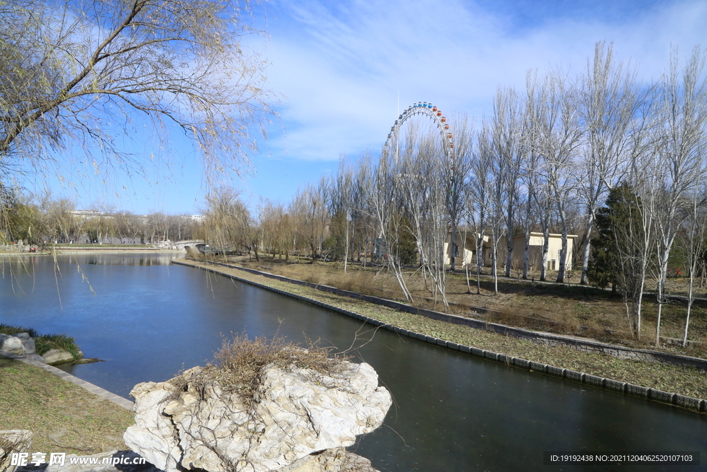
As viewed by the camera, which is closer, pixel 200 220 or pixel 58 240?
pixel 58 240

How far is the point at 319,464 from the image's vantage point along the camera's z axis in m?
3.69

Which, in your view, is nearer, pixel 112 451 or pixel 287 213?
pixel 112 451

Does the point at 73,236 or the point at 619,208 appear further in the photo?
the point at 619,208

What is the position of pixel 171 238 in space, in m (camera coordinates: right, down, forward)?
(-9.11, 0.10, 22.09)

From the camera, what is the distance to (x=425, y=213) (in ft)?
61.1

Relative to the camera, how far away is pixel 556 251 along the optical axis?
31.9 m

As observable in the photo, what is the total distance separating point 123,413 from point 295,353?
4.26 metres

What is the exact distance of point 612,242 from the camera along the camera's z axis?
1638 cm

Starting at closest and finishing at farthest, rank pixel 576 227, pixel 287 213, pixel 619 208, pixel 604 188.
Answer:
pixel 619 208 < pixel 604 188 < pixel 576 227 < pixel 287 213

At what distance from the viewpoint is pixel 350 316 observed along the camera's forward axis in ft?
62.0

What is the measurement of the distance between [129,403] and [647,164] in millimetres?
13910

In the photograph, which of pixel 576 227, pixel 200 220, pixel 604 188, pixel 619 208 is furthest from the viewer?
pixel 576 227

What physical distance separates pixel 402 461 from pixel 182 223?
651 cm

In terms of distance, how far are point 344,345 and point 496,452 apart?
7055 mm

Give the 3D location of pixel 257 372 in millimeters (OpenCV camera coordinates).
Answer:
(-766, 1095, 3535)

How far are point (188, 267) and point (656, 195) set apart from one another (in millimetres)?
38640

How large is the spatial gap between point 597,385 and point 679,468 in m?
3.71

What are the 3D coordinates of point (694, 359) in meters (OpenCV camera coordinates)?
(8.19, 2.95, 10.61)

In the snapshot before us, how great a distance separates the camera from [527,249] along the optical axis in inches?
981

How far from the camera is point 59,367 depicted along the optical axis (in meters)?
10.1

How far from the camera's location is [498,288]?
853 inches

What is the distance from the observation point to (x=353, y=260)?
133 feet
